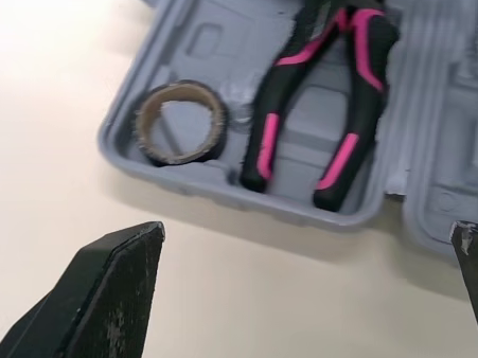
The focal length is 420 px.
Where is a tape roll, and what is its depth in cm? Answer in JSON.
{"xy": [152, 103], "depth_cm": 18.5}
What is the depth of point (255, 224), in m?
0.179
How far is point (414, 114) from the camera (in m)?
0.173
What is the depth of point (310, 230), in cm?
17.7
